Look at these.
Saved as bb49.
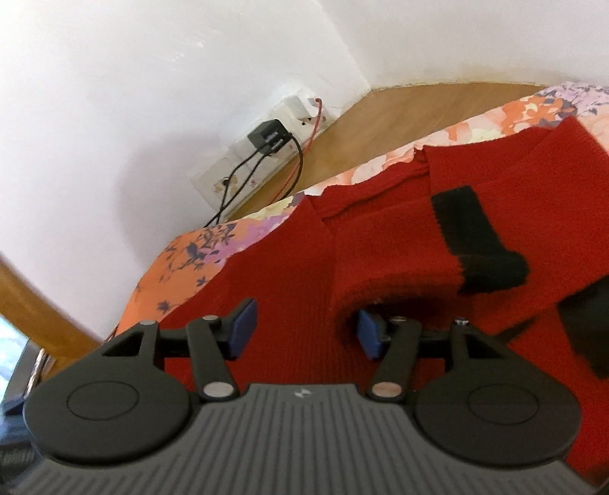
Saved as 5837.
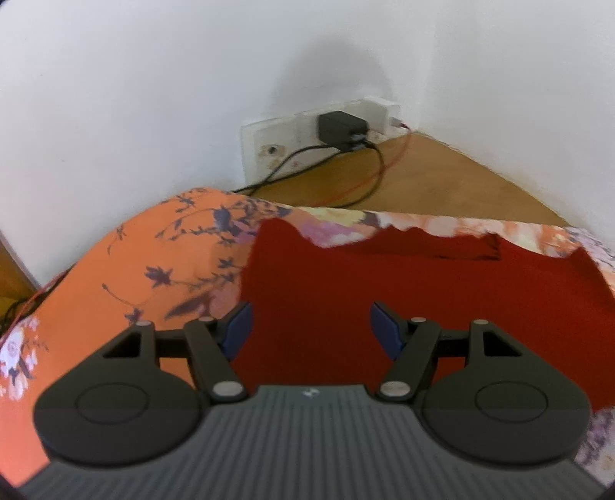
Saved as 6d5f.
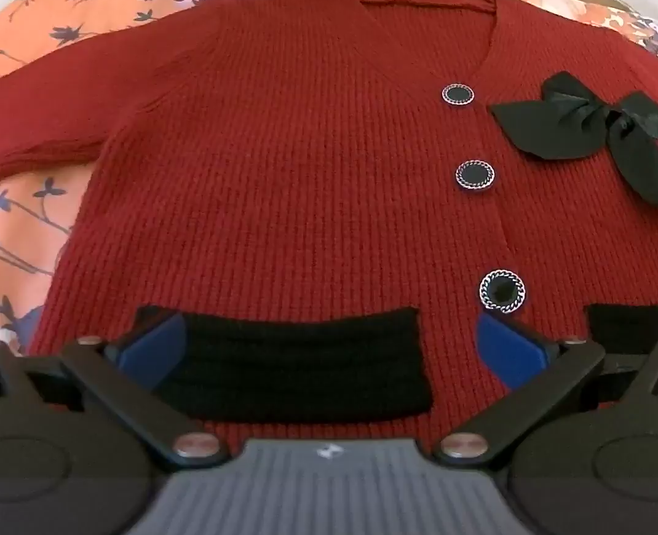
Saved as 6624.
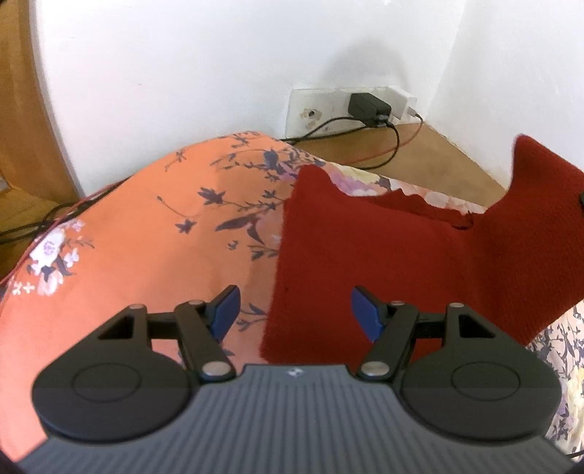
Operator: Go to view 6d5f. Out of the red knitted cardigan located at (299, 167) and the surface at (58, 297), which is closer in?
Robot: the surface at (58, 297)
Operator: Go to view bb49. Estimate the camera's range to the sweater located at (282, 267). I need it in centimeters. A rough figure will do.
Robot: 29cm or so.
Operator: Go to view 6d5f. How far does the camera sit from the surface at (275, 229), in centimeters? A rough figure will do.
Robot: It's roughly 22cm from the lens.
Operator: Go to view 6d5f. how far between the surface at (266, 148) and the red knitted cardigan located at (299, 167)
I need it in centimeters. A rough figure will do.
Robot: approx 2cm
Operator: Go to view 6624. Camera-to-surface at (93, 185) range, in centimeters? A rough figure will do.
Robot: The surface at (93, 185) sits about 30cm away.
